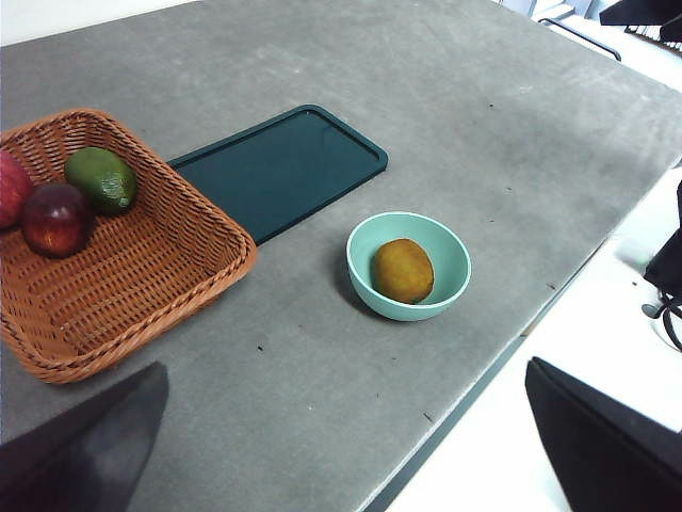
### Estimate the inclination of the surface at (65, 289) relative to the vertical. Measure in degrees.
89

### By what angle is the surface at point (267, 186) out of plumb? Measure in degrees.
90

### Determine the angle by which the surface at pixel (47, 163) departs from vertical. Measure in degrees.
24

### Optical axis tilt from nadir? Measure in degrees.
42

